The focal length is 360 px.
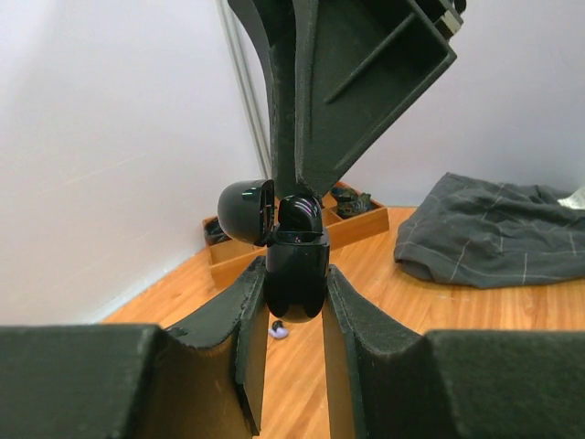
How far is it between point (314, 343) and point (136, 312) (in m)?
0.350

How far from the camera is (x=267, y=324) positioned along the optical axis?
0.129 metres

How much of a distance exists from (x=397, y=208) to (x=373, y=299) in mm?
323

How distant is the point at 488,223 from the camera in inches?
21.24

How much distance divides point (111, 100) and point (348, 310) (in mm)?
721

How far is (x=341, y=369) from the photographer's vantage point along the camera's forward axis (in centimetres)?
7.0

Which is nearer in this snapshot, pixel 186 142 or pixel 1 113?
pixel 1 113

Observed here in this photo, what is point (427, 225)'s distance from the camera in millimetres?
550

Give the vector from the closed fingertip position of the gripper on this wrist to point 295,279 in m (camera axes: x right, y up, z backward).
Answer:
(0.000, 0.001, 0.036)

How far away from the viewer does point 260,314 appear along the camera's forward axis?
4.15 inches

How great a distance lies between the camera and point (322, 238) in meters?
0.121

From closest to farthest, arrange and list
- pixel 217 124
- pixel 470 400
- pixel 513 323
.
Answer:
pixel 470 400
pixel 513 323
pixel 217 124

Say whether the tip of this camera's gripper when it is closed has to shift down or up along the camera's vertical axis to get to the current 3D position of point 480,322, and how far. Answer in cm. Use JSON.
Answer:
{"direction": "down", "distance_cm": 10.3}

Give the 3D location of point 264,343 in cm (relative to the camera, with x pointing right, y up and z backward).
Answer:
(-1.1, -4.0, -11.9)

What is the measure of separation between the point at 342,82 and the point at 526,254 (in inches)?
18.62

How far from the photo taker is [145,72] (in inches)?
28.25

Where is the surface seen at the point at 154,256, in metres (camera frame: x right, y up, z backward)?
(-0.303, -0.072, -0.754)

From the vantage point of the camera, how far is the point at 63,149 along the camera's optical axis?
0.596 meters

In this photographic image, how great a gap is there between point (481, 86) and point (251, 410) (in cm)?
76.2

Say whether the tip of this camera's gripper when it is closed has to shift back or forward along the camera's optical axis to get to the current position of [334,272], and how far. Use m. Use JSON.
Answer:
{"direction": "back", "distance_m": 0.023}

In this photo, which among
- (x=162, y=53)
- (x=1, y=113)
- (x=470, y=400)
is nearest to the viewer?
(x=470, y=400)

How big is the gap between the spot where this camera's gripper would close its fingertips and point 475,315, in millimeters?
381

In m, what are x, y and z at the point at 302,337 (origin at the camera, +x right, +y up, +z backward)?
(0.005, -0.153, -0.479)

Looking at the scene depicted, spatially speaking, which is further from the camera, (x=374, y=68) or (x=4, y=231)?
(x=4, y=231)

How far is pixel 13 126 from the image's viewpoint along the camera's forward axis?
53.6 cm

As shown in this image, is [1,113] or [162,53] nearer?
[1,113]

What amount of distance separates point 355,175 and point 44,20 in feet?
2.217
